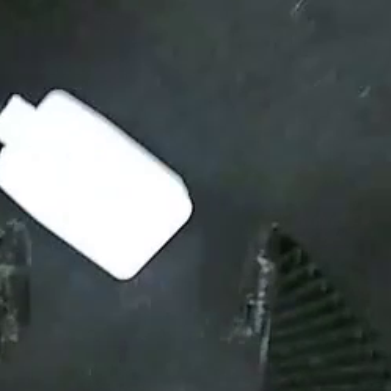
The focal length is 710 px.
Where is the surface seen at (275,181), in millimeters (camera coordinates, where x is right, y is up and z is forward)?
(24, 5, 227)

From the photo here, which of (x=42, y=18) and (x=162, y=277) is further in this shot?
(x=162, y=277)

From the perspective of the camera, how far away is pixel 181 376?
0.800 feet

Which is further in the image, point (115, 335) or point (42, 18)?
point (115, 335)

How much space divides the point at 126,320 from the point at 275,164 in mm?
69

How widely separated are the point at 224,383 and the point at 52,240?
0.077m

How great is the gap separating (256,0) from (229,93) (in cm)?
2.8

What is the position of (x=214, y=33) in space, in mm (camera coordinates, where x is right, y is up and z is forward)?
(6, 47, 208)

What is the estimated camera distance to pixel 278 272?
119mm

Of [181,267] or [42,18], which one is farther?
[181,267]

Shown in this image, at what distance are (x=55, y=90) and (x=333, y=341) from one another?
0.128m

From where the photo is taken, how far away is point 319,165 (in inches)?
8.96

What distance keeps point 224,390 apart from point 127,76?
11.2 centimetres

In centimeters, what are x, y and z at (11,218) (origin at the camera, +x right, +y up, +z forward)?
(-5.6, -0.8, 21.5)

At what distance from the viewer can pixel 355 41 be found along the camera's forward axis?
217 mm

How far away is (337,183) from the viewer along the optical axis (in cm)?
23.1

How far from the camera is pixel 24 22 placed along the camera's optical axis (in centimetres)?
19.7

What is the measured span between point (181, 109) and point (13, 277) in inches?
4.05

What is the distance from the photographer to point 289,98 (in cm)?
21.9

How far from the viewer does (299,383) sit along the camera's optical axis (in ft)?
0.314

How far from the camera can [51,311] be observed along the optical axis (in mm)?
228
